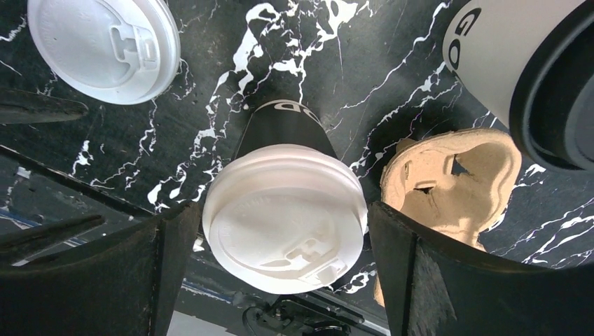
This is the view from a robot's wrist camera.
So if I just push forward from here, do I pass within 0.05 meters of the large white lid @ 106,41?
No
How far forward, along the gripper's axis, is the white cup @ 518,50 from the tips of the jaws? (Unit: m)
The white cup @ 518,50: 0.045 meters.
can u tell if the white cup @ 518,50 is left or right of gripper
For the white cup @ 518,50, it's right.
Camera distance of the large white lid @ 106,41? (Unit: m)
About 0.193 meters from the camera.
